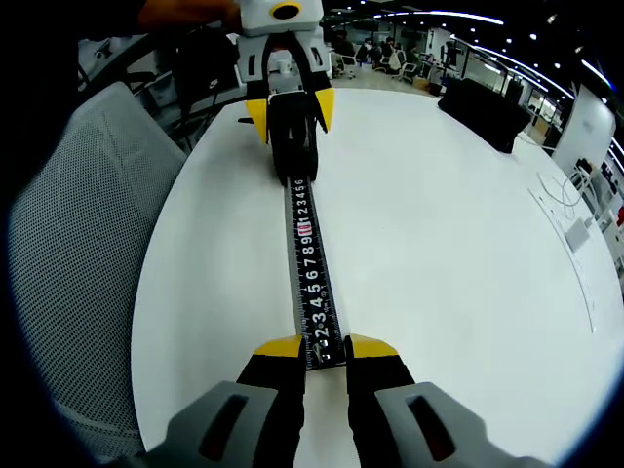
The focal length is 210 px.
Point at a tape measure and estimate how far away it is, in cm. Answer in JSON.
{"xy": [313, 297], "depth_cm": 13.4}
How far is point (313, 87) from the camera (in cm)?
16.8
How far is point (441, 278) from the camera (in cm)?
14.5
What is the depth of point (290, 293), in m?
0.14
